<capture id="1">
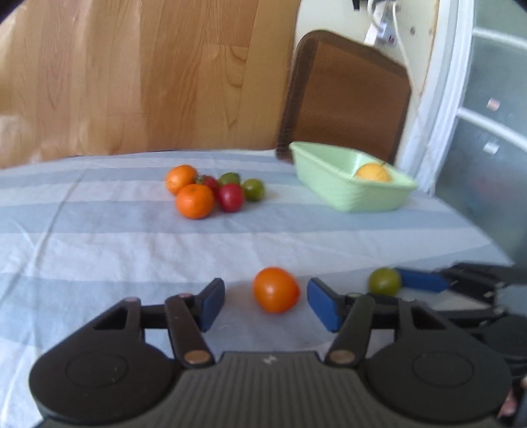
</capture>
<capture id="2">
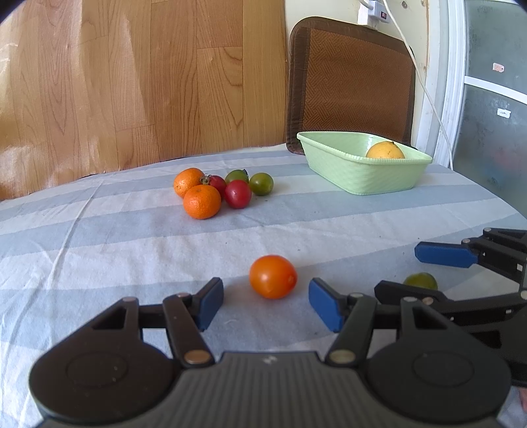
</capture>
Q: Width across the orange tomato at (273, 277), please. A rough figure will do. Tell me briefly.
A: For the orange tomato at (273, 277), the width is 0.03 m.
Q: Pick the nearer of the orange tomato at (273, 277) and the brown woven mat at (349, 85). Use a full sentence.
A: Of the two, the orange tomato at (273, 277) and the brown woven mat at (349, 85), the one nearest the camera is the orange tomato.
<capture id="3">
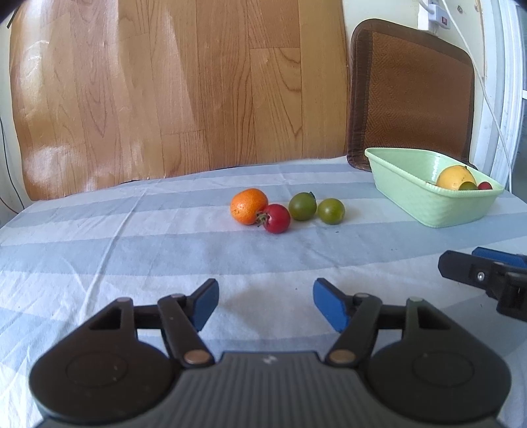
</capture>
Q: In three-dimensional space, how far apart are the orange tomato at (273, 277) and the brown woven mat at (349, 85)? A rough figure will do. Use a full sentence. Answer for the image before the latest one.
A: The 3D distance between the orange tomato at (273, 277) and the brown woven mat at (349, 85) comes to 0.51 m.
